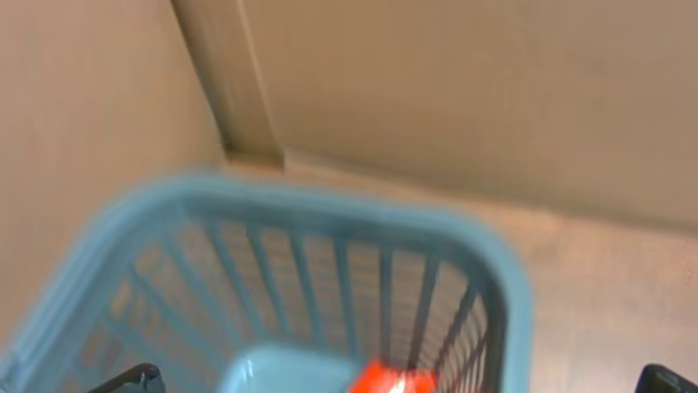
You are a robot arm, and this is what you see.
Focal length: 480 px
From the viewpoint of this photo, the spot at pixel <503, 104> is 54 centimetres away.
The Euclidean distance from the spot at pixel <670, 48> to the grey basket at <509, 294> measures 31 centimetres.
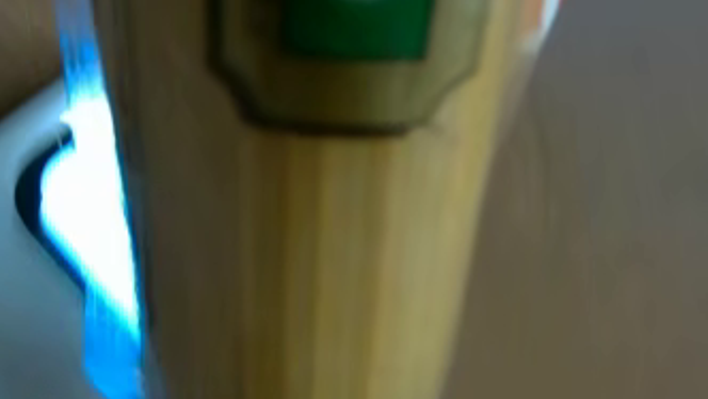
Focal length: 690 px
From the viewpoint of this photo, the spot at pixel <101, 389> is 16 centimetres away.
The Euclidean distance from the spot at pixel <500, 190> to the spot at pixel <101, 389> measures 17 centimetres.
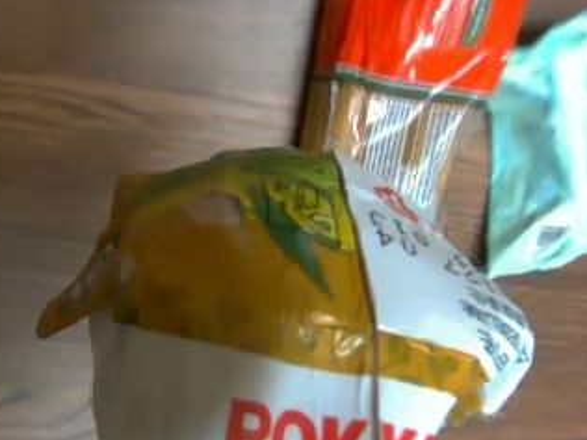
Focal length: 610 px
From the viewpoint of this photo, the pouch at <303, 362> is 6 centimetres away.
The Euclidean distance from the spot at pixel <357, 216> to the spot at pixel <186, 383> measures 3 centimetres.
